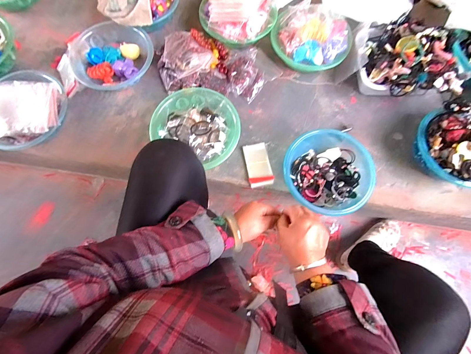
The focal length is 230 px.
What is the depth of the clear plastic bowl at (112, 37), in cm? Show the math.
Edges: (68, 56), (153, 56)
True size ≈ 26.2 cm
Size in pixels = 153 - 68 = 85 px
Depth = focal length × true size / size in pixels = 230 × 26.2 / 85 = 70.9 cm
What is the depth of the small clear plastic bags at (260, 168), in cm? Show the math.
Edges: (254, 144), (262, 186)
True size ≈ 12.4 cm
Size in pixels = √((262 - 254)² + (186 - 144)²) = 43 px
Depth = focal length × true size / size in pixels = 230 × 12.4 / 43 = 66.3 cm
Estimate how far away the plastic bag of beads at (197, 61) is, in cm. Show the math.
Edges: (158, 72), (225, 72)
True size ≈ 19.8 cm
Size in pixels = 225 - 158 = 67 px
Depth = focal length × true size / size in pixels = 230 × 19.8 / 67 = 68.0 cm
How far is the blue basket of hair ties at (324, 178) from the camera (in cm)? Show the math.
Edges: (282, 172), (376, 172)
True size ≈ 25.1 cm
Size in pixels = 376 - 282 = 94 px
Depth = focal length × true size / size in pixels = 230 × 25.1 / 94 = 61.4 cm
